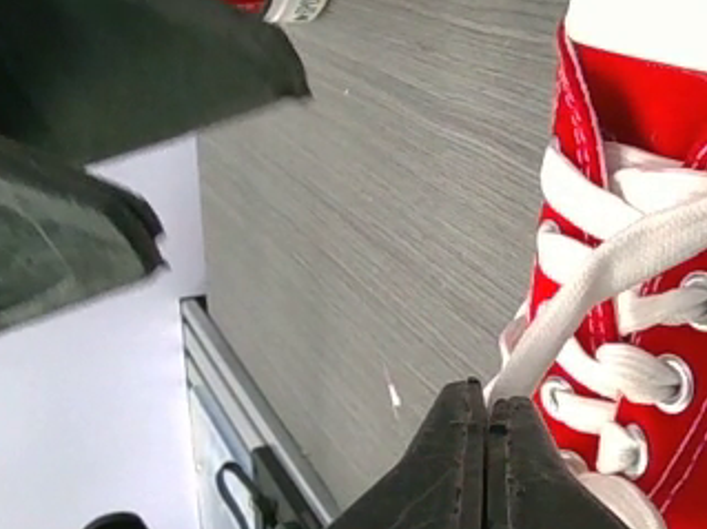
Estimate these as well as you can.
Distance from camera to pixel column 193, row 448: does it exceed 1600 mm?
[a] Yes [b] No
b
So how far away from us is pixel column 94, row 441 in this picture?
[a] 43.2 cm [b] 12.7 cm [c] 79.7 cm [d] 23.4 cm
c
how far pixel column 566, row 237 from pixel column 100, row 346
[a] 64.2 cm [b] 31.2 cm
a
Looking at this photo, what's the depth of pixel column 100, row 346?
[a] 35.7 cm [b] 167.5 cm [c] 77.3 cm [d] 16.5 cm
c
